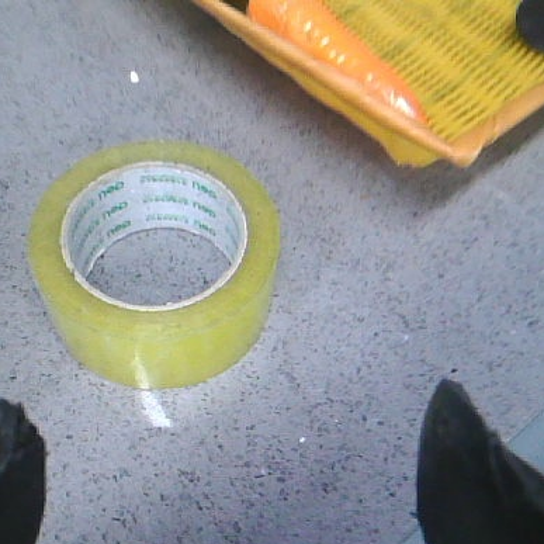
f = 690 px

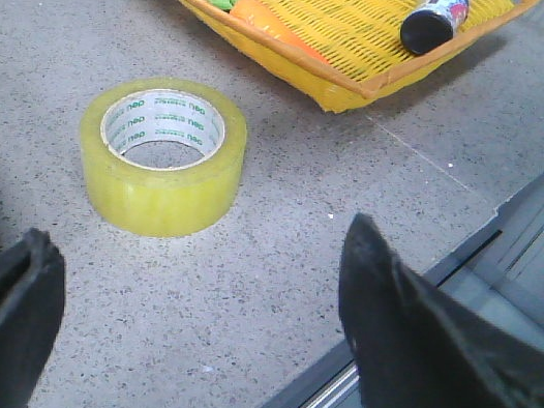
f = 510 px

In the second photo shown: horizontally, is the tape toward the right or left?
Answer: left
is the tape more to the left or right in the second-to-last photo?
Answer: left
